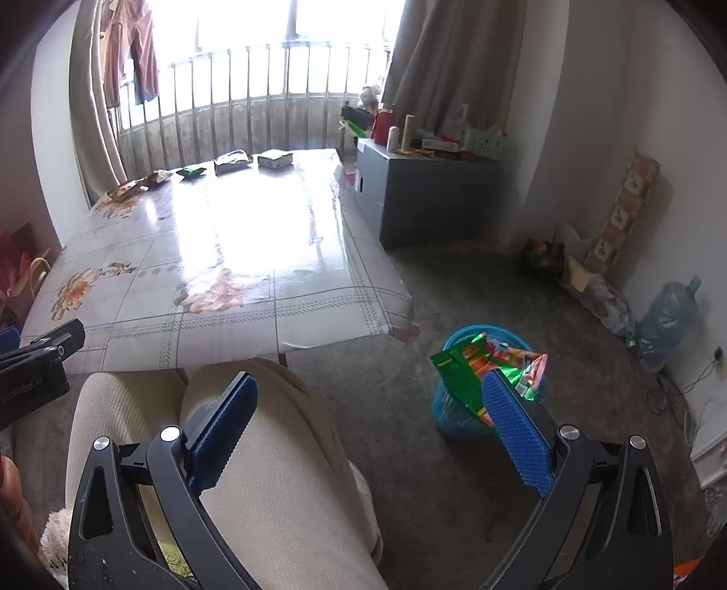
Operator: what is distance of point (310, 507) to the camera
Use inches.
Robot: The camera's distance to point (310, 507) comes out to 6.2 in.
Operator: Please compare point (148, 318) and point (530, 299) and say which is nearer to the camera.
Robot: For point (148, 318) versus point (530, 299), closer to the camera is point (148, 318).
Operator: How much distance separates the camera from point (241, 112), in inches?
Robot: The depth at point (241, 112) is 62.8 in.
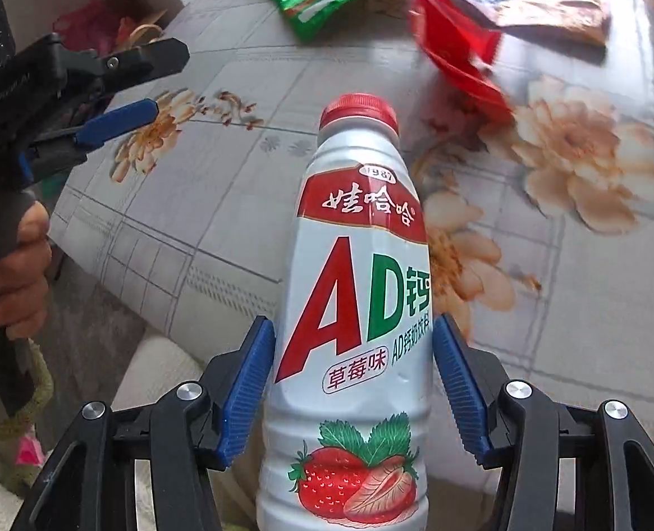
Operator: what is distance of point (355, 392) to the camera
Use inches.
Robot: The camera's distance to point (355, 392) comes out to 3.5 in.
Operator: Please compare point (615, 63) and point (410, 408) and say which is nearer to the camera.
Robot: For point (615, 63) versus point (410, 408), closer to the camera is point (410, 408).
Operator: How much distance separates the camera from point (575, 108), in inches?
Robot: The depth at point (575, 108) is 5.9 in.
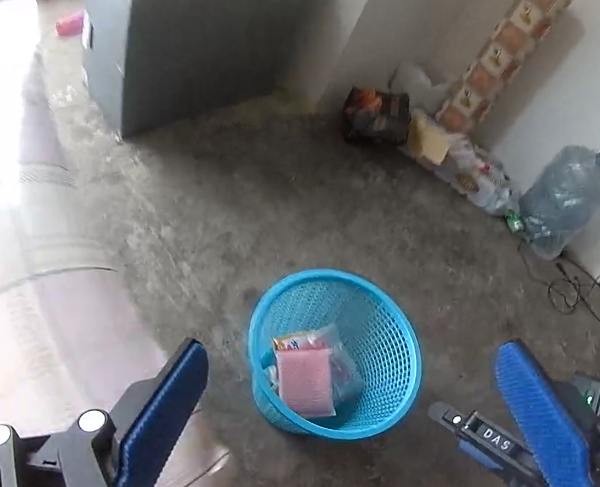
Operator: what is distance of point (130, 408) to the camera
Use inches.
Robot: The camera's distance to point (130, 408) comes out to 3.1 in.
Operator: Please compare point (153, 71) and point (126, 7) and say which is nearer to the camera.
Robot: For point (153, 71) versus point (126, 7), closer to the camera is point (126, 7).
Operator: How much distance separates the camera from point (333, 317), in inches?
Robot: The depth at point (333, 317) is 24.5 in.
